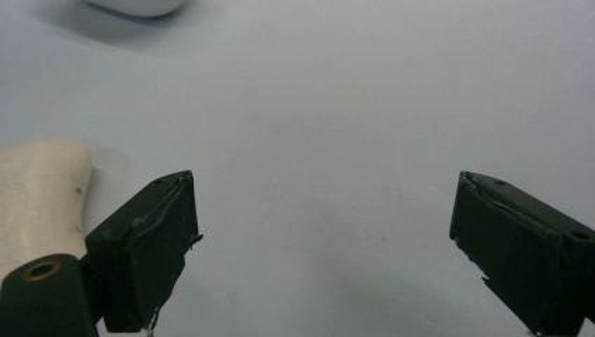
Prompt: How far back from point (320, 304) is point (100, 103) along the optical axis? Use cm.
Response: 6.9

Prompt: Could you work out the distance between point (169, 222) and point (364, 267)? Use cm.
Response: 9.8

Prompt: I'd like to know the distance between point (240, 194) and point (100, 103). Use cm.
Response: 12.3

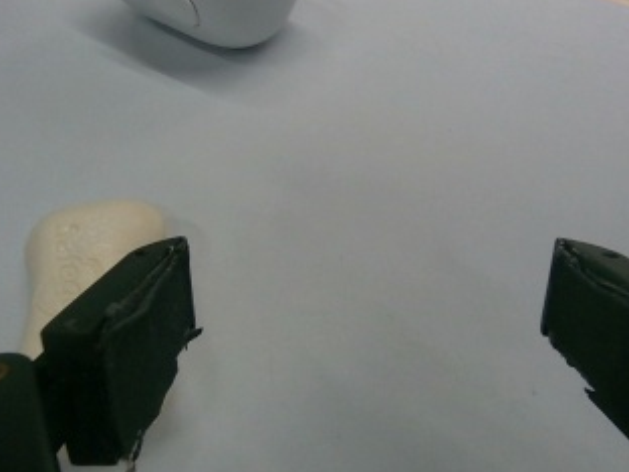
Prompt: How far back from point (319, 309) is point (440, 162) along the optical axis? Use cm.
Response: 4.9

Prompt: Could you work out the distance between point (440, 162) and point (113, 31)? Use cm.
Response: 23.1

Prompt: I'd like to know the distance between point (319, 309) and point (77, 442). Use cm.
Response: 11.8

